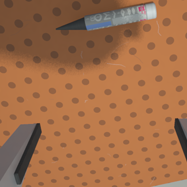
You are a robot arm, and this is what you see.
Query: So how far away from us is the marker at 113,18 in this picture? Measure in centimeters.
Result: 26.4
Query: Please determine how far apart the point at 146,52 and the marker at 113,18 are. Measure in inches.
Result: 2.4
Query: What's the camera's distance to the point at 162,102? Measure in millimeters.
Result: 334
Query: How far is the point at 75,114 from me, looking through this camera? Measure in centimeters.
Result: 35.2
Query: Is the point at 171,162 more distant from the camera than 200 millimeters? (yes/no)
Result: yes
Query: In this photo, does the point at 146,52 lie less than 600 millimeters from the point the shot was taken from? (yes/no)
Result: yes
